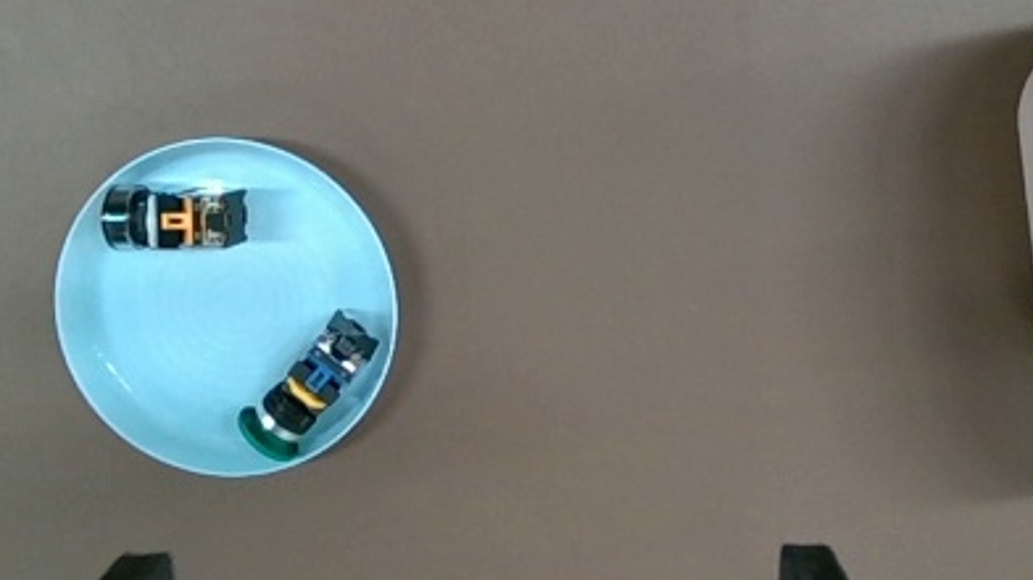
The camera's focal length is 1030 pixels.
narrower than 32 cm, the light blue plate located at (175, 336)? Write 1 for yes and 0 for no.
1
